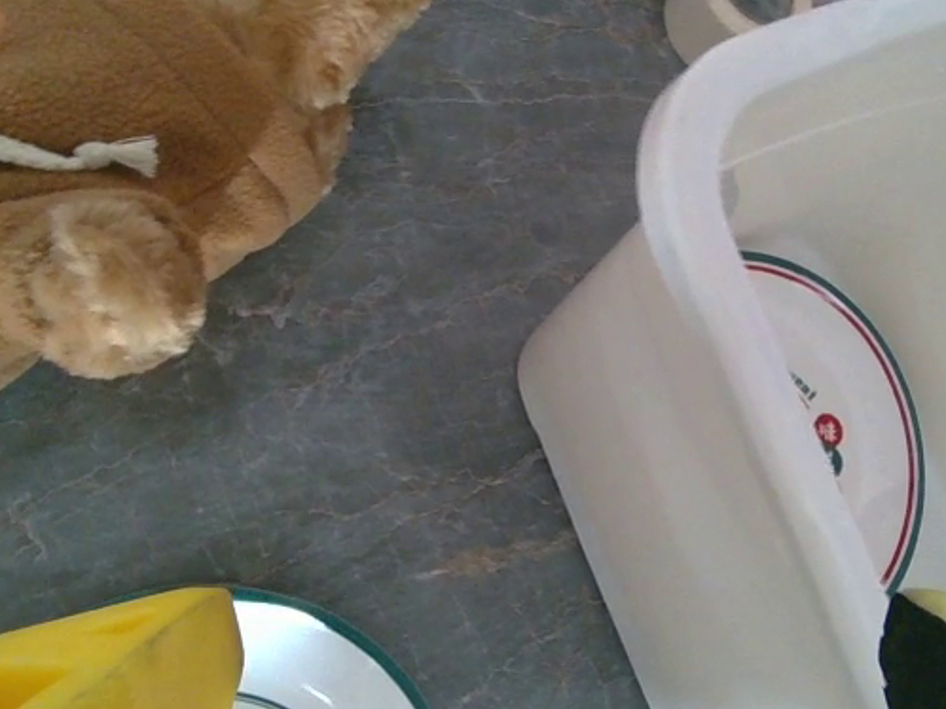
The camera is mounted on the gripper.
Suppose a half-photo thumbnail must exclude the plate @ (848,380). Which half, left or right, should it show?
left
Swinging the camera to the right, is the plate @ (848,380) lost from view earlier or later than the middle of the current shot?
later
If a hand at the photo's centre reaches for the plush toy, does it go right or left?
left
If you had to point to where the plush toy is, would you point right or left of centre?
left
